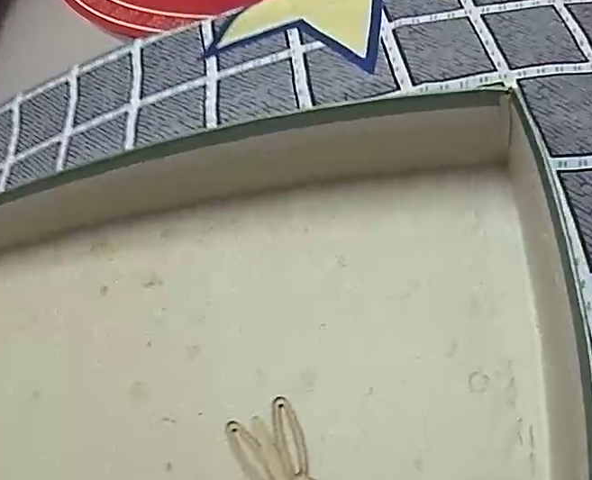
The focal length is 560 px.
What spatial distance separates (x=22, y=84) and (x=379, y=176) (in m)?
1.407

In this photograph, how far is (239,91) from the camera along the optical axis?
0.752 feet

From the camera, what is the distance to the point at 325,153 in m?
0.177

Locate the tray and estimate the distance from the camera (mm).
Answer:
[159, 302], 185 mm

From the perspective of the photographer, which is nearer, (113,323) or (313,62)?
(113,323)

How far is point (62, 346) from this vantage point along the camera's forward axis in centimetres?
18.8

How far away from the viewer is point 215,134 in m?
0.175

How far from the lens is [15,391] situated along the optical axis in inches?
7.31

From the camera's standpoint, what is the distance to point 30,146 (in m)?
0.263

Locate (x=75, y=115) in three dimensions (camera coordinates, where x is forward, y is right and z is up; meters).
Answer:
(0.262, -0.108, 0.067)

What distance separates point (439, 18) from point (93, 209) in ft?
0.530

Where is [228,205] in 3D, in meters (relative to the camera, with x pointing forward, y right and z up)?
(0.196, -0.024, 0.012)

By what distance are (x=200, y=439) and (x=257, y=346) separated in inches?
1.32

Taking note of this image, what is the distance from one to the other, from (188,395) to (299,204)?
7.3cm

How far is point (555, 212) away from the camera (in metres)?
0.130

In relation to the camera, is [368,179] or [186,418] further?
[368,179]

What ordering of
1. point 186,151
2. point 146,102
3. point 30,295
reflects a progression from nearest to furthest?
point 186,151, point 30,295, point 146,102

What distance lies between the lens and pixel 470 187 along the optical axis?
0.175m
